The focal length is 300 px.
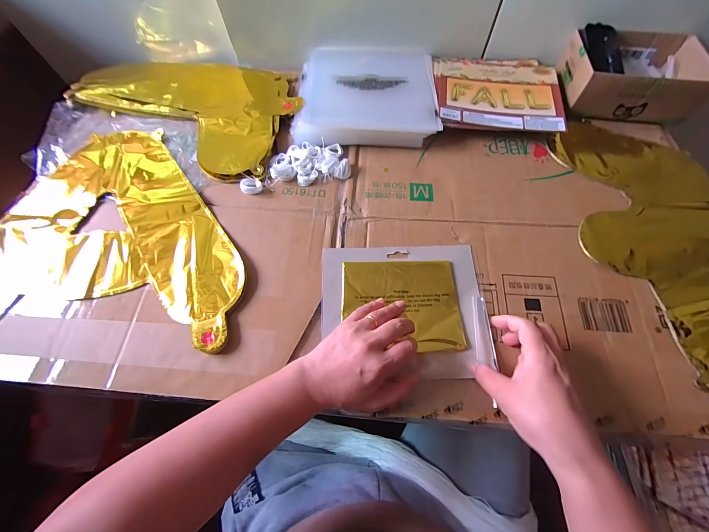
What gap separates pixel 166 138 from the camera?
1.664 feet

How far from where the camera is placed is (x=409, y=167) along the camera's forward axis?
47.0 cm

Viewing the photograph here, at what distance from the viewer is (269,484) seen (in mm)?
422

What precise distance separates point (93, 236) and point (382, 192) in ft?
1.354

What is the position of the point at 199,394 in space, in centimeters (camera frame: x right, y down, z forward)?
(-17.2, 14.2, 33.8)

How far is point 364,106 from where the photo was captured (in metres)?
0.489

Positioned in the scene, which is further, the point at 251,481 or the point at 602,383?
the point at 251,481

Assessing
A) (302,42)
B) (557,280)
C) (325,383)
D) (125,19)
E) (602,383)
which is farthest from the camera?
(125,19)

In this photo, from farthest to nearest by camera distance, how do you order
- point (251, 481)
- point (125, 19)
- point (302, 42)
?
point (125, 19), point (302, 42), point (251, 481)

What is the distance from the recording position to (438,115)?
475 millimetres

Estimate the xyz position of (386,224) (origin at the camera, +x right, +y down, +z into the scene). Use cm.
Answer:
(4.5, -5.8, 42.2)

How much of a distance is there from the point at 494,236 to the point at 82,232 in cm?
57.8

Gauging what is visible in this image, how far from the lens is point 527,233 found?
41.0cm

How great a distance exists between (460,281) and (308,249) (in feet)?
0.655

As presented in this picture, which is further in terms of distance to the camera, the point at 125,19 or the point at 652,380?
the point at 125,19

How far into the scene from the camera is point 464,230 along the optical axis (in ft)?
1.362

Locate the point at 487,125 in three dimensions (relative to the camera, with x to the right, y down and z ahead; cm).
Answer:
(20.9, -22.1, 47.8)

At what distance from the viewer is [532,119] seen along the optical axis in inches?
18.70

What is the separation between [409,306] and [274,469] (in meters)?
0.309

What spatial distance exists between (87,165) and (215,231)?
26.6 centimetres

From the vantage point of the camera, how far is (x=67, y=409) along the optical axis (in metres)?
0.749

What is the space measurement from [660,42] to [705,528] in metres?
0.900

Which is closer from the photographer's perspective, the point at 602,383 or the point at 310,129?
the point at 602,383
